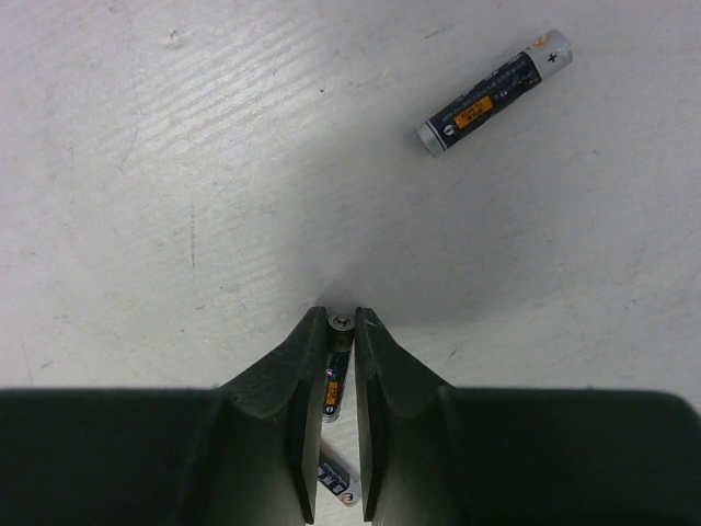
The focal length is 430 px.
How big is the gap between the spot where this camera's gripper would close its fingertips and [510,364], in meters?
0.066

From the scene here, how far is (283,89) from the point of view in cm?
11.9

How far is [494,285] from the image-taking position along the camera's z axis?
14.4 centimetres

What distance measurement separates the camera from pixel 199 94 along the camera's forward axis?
0.393ft

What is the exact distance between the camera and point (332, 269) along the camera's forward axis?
0.467 feet

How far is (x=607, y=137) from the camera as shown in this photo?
0.123m

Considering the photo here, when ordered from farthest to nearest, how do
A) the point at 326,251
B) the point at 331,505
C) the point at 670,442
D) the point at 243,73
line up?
1. the point at 331,505
2. the point at 326,251
3. the point at 243,73
4. the point at 670,442

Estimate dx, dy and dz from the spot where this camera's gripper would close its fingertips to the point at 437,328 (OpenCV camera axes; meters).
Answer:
(0.034, 0.005, 0.002)

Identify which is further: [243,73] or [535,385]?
[535,385]

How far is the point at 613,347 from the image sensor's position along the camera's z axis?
6.07 inches

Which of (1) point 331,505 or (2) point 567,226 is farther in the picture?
(1) point 331,505

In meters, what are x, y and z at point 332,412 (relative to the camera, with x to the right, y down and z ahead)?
(-0.006, 0.055, 0.158)

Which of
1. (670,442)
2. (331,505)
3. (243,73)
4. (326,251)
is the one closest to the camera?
(670,442)

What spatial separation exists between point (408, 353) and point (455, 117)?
6.2 cm

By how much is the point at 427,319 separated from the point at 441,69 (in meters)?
0.080

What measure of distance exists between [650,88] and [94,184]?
16.3 cm

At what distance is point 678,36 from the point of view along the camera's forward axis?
0.112 m

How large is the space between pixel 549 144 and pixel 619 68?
0.083ft

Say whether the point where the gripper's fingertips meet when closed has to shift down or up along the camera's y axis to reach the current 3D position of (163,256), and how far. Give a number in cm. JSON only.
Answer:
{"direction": "up", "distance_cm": 2.0}

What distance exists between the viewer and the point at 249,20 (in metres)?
0.112

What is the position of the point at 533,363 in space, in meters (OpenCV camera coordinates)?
(0.068, 0.037, 0.158)

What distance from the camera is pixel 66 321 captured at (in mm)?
153

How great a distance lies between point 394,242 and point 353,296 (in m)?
0.024

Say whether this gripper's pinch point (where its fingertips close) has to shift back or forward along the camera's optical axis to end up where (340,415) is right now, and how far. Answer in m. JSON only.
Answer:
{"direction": "forward", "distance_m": 0.020}

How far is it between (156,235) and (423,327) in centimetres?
9.5

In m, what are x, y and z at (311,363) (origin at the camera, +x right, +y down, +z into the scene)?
(-0.008, 0.022, 0.094)

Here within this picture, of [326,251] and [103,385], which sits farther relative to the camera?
[103,385]
